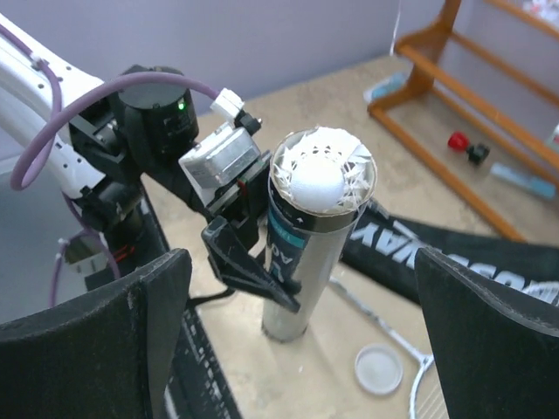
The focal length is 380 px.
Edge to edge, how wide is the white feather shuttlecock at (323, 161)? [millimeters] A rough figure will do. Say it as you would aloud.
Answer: sixty-three millimetres
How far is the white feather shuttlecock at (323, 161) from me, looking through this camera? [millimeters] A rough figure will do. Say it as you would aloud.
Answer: one hundred ninety-five millimetres
